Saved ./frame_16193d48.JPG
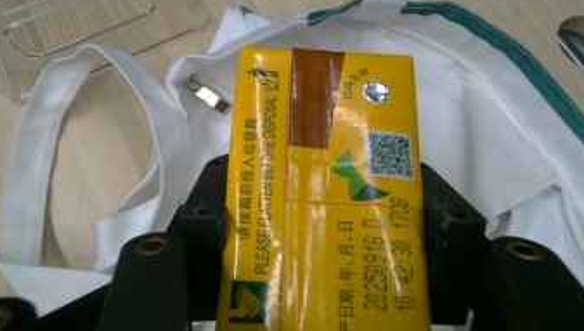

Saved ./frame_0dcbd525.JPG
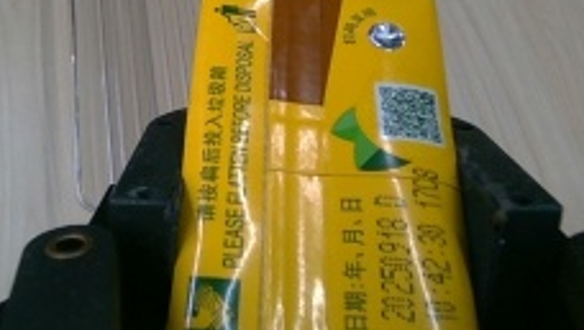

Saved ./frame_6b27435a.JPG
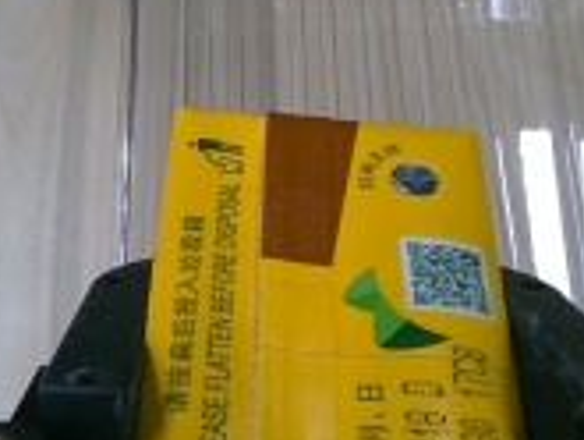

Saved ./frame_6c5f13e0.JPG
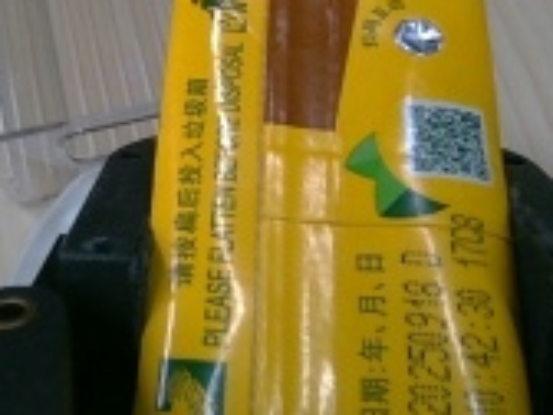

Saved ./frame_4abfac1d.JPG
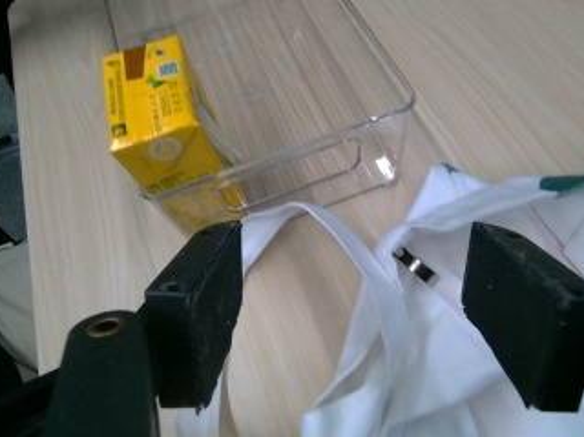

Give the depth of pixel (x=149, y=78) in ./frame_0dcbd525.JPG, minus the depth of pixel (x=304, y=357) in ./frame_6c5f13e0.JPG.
0.26 m
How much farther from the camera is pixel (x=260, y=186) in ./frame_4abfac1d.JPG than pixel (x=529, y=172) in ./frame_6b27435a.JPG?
0.05 m
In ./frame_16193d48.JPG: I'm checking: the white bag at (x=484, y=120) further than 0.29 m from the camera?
no
